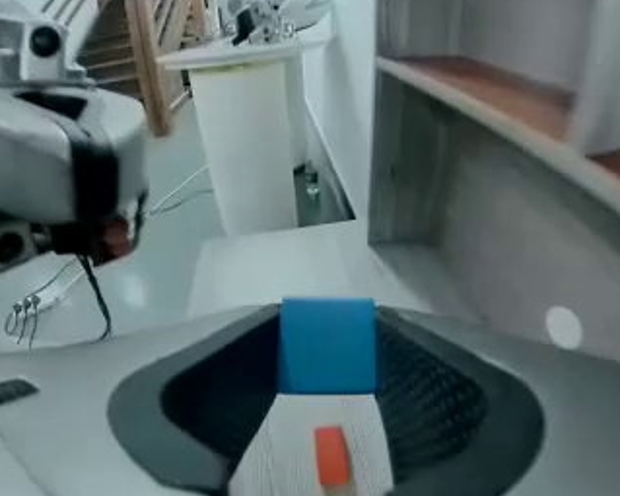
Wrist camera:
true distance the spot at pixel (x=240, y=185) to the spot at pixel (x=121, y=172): 83 centimeters.
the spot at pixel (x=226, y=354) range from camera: 9 centimeters.
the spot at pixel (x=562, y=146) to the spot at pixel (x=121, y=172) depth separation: 3 centimeters.
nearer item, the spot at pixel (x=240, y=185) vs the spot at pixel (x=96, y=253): The spot at pixel (x=96, y=253).
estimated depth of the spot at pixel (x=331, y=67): 105 centimeters.
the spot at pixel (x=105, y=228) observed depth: 12 centimeters.
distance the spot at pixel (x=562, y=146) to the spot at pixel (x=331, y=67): 118 centimeters.
